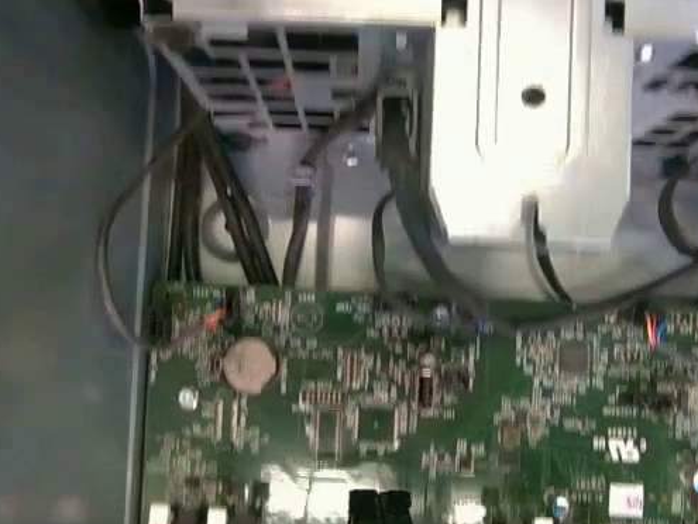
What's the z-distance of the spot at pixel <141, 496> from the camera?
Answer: Roughly 20.8cm.
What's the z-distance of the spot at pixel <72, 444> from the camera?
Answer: Roughly 16.0cm.
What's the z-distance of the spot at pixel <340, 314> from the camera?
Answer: Roughly 21.3cm.
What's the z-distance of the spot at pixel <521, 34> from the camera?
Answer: Roughly 13.8cm.
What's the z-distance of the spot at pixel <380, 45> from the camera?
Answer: Roughly 15.2cm.
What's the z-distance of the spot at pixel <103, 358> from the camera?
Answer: Roughly 17.9cm.
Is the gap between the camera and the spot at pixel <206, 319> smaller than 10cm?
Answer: No
